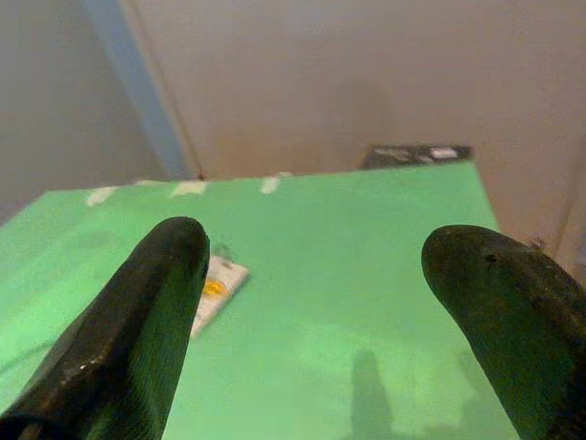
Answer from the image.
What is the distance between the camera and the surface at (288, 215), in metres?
Roughly 0.445 m.

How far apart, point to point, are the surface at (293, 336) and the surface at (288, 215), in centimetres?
Around 17.0 cm, point to point.

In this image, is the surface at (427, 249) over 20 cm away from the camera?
No

